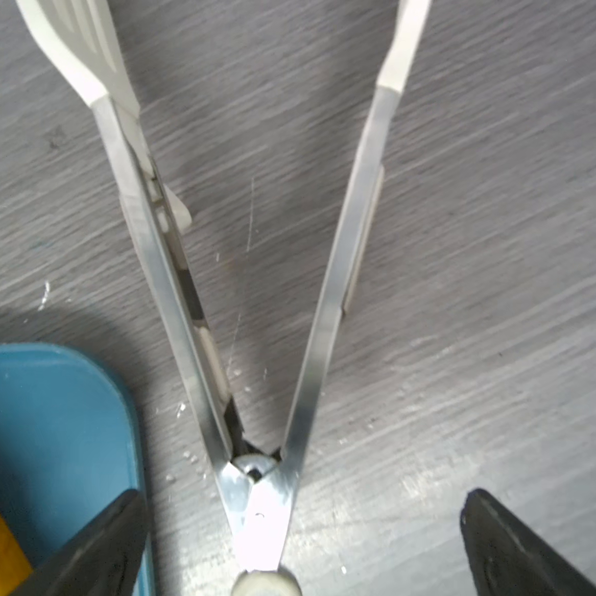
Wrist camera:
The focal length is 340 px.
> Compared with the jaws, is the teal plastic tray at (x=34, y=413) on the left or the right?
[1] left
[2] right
1
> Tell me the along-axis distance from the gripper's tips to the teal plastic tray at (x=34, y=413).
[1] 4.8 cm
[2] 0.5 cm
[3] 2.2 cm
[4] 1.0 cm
1
